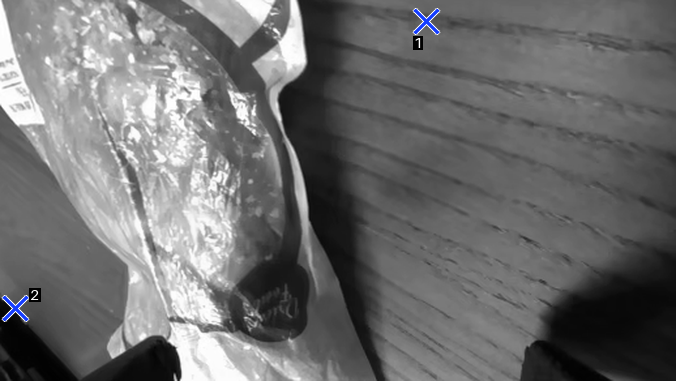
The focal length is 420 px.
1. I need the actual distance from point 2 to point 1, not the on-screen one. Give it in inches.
around 22.8 inches
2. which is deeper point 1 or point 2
point 2
